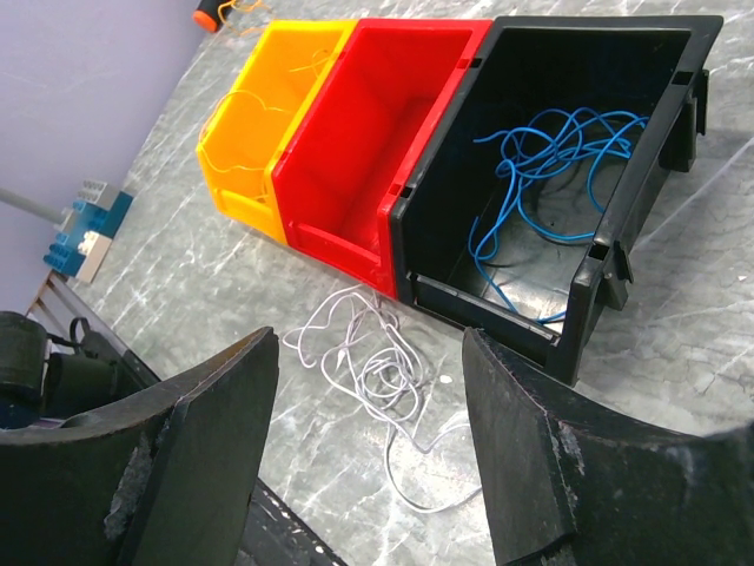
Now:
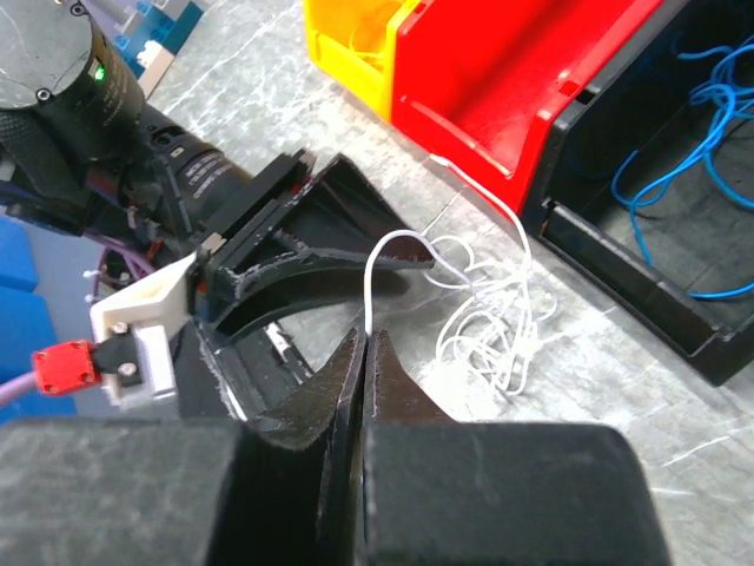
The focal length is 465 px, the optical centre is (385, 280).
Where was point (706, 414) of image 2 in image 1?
hidden
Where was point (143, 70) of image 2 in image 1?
[84, 258]
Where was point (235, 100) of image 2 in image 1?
[170, 265]
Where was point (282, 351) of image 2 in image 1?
hidden
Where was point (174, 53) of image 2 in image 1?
[112, 237]
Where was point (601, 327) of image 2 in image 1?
hidden
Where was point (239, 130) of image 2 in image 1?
[178, 289]
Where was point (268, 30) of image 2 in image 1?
[190, 200]
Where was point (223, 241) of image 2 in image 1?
hidden
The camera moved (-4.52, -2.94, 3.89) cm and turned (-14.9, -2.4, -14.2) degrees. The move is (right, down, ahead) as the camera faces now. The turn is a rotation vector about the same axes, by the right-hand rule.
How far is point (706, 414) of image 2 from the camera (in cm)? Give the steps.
Same point in image 1: hidden, so can't triangulate
Depth ≈ 21.6 cm
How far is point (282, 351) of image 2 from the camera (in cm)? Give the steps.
Same point in image 1: hidden, so can't triangulate
Depth ≈ 35.2 cm
